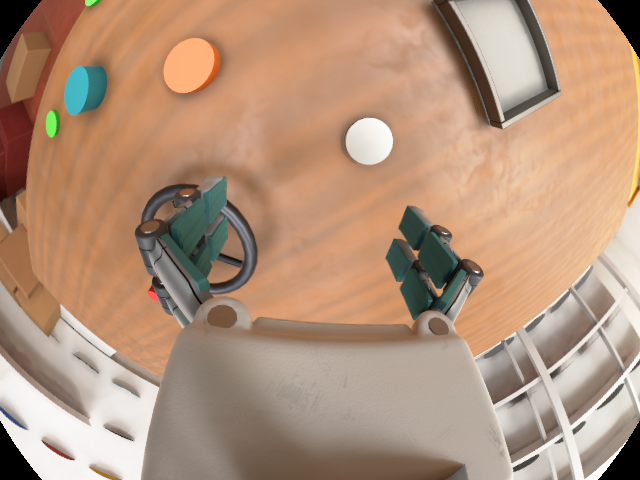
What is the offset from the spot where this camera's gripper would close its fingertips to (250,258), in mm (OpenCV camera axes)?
(-61, 30, 50)

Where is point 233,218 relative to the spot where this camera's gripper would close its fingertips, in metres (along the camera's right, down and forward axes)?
(-0.069, -0.005, 0.026)

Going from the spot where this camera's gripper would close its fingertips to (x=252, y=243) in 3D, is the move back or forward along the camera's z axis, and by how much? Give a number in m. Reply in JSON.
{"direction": "forward", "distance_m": 0.043}

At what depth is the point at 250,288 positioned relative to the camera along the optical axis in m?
0.29

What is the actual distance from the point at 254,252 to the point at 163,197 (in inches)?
3.89

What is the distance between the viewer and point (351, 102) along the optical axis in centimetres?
16.6

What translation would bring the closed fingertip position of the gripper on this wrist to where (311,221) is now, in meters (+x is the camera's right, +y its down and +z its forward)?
(-0.006, -0.007, 0.085)

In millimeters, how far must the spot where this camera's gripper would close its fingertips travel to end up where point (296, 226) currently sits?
90

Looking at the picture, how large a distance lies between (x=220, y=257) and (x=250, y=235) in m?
0.04

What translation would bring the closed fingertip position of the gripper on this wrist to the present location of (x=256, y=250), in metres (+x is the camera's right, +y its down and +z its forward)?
(-0.055, 0.023, 0.051)

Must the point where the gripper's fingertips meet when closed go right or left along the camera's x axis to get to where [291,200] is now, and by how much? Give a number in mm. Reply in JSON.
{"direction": "left", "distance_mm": 25}

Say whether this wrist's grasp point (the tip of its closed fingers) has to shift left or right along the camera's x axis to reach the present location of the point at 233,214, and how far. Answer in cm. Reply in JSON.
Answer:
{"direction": "left", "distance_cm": 6.8}

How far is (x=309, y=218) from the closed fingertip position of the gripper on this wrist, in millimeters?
84

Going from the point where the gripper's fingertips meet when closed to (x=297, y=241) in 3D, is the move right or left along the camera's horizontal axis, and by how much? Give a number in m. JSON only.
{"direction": "left", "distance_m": 0.022}

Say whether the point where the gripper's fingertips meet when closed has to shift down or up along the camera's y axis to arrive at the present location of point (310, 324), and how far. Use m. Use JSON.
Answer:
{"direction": "down", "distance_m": 0.036}

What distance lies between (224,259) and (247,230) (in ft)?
0.15

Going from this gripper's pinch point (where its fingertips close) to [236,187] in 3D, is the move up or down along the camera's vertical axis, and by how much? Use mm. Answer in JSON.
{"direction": "up", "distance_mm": 40}

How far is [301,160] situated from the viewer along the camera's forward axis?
19.6 centimetres

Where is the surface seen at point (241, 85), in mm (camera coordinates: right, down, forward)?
(-68, -134, 151)

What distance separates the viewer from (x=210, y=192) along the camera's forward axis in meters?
0.10
